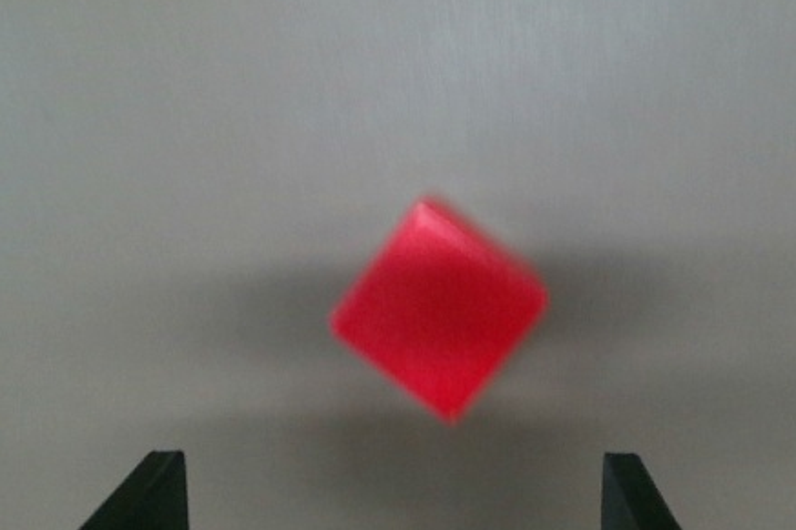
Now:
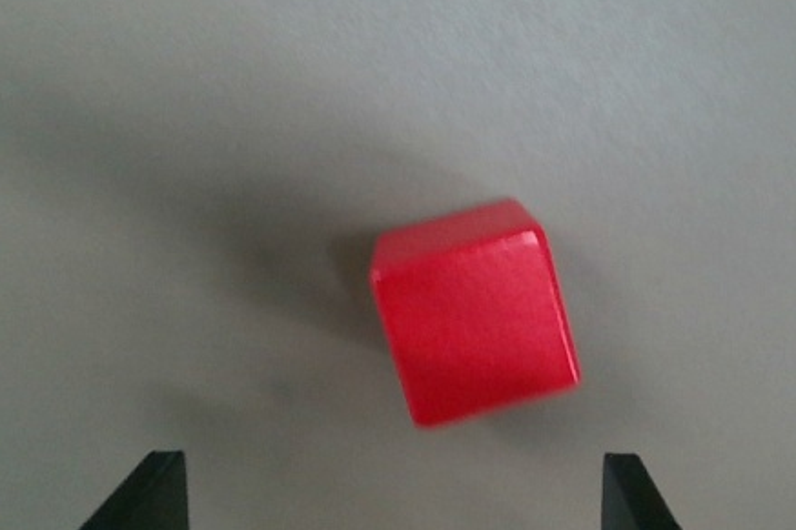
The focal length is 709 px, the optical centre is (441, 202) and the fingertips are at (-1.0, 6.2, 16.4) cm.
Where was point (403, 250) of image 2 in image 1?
[350, 290]
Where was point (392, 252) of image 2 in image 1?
[344, 296]
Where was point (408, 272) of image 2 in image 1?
[353, 302]
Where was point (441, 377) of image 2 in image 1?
[432, 367]
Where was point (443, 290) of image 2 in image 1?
[387, 299]
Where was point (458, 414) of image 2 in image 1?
[471, 388]
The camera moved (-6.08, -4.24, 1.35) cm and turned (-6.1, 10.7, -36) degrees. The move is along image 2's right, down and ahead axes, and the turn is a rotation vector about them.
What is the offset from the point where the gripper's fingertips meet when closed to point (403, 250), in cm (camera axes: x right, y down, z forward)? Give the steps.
Same point in image 1: (350, 290)
Lens distortion: small
Corrected for the turn = (350, 290) rotated by (6.1, -10.7, 36) degrees = (206, 106)
Shift in x = 206 − 403 = -197 px
Pixels from centre = 206 − 441 = -235 px
Depth = (focal length × move right − pixels from centre × move ahead) ÷ shift = (709 × (-6.08) − (-235) × 1.35) ÷ (-197) = (-4310.72 − (-317.25)) ÷ (-197) = -3993.47 ÷ (-197) = 20.3 cm
Right of the camera = (x − centre x) × depth ÷ focal length = (403 − 441) × 20.3 ÷ 709 = -1.1 cm
Down from the camera = (y − centre y) × depth ÷ focal length = (250 − 202) × 20.3 ÷ 709 = 1.4 cm
From the fingertips = (right, down, depth) − fingertips = (-1.1, 1.4, 20.3) − (-1.0, 6.2, 16.4) = (-0.1, -4.8, 3.9) cm
Between the fingers? no
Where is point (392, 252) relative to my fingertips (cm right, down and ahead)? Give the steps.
Same point in image 1: (344, 296)
Lens distortion: small
Corrected for the turn = (344, 296) rotated by (6.1, -10.7, 36) degrees = (197, 108)
Shift in x = 197 − 392 = -195 px
Pixels from centre = 197 − 441 = -244 px
Depth = (focal length × move right − pixels from centre × move ahead) ÷ shift = (709 × (-6.08) − (-244) × 1.35) ÷ (-195) = (-4310.72 − (-329.4)) ÷ (-195) = -3981.32 ÷ (-195) = 20.4 cm
Right of the camera = (x − centre x) × depth ÷ focal length = (392 − 441) × 20.4 ÷ 709 = -1.4 cm
Down from the camera = (y − centre y) × depth ÷ focal length = (252 − 202) × 20.4 ÷ 709 = 1.4 cm
From the fingertips = (right, down, depth) − fingertips = (-1.4, 1.4, 20.4) − (-1.0, 6.2, 16.4) = (-0.4, -4.8, 4.0) cm
Between the fingers? no
